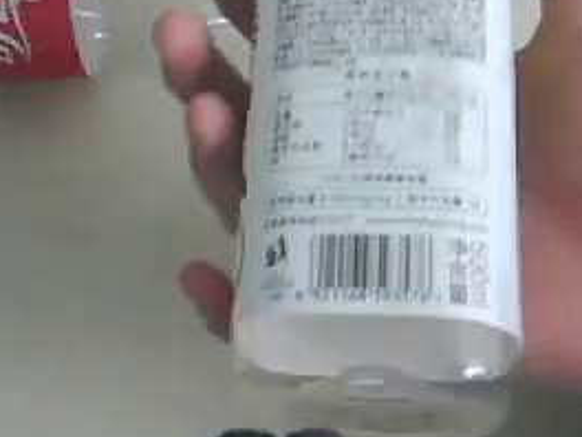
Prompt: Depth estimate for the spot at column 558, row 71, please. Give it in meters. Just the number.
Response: 0.262

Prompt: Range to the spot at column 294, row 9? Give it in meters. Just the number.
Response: 0.216

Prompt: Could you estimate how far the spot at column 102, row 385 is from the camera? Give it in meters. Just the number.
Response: 0.397

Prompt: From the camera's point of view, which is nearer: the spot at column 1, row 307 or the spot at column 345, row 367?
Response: spot at column 345, row 367

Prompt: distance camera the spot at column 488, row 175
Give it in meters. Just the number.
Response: 0.205

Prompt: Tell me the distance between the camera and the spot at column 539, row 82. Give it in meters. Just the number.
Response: 0.267

